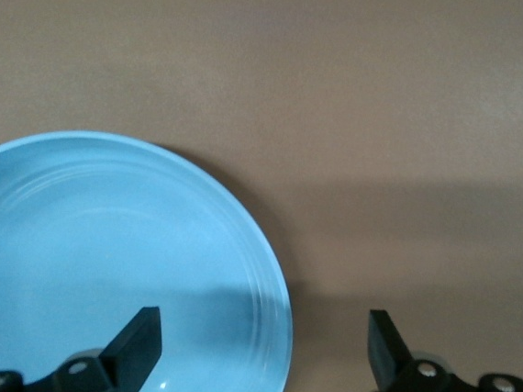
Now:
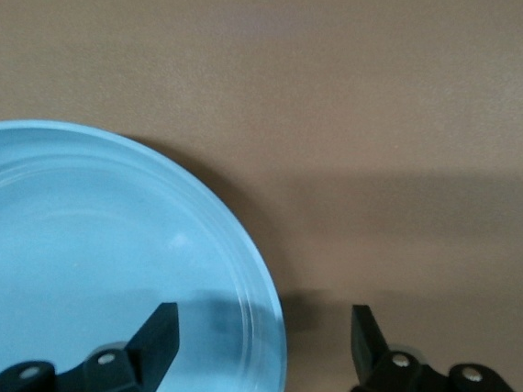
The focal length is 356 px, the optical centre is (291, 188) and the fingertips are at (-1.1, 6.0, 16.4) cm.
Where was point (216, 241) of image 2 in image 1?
[231, 237]
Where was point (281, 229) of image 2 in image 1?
[288, 226]
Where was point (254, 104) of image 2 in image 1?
[265, 117]
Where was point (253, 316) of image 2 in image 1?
[263, 305]
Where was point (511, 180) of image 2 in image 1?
[488, 185]
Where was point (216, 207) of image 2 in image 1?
[232, 206]
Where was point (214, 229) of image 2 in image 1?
[230, 226]
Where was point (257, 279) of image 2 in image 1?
[268, 271]
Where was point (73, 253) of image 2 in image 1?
[105, 247]
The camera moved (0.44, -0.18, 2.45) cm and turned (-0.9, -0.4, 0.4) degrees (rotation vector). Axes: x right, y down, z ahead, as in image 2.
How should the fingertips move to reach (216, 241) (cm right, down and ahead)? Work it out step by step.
Match in image 1: (231, 237)
Lens distortion: small
Without the rotation = (231, 237) rotated by (0.9, 0.4, -0.4) degrees = (234, 232)
Shift in x = 234 − 216 = 18 px
Pixels from centre = 234 − 291 = -57 px
Depth = (focal length × move right − pixels from centre × move ahead) / shift = (356 × 0.44 − (-57) × 2.45) / 18 = (156.64 − (-139.65)) / 18 = 296.29 / 18 = 16.5 cm
Right of the camera = (x − centre x) × depth / focal length = (216 − 291) × 16.5 / 356 = -3.5 cm
Down from the camera = (y − centre y) × depth / focal length = (241 − 188) × 16.5 / 356 = 2.5 cm
From the fingertips = (right, down, depth) − fingertips = (-3.5, 2.5, 16.5) − (-1.1, 6.0, 16.4) = (-2.4, -3.5, 0.1) cm
Is that point where the fingertips would close? no
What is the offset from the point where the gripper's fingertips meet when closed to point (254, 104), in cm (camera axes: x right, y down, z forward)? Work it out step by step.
Match in image 1: (265, 117)
Lens distortion: small
Without the rotation = (265, 117) rotated by (0.9, 0.4, -0.4) degrees = (267, 111)
Shift in x = 267 − 254 = 13 px
Pixels from centre = 267 − 291 = -24 px
Depth = (focal length × move right − pixels from centre × move ahead) / shift = (356 × 0.44 − (-24) × 2.45) / 13 = (156.64 − (-58.8)) / 13 = 215.44 / 13 = 16.6 cm
Right of the camera = (x − centre x) × depth / focal length = (254 − 291) × 16.6 / 356 = -1.7 cm
Down from the camera = (y − centre y) × depth / focal length = (104 − 188) × 16.6 / 356 = -3.9 cm
From the fingertips = (right, down, depth) − fingertips = (-1.7, -3.9, 16.6) − (-1.1, 6.0, 16.4) = (-0.6, -9.9, 0.2) cm
Is that point where the fingertips would close? no
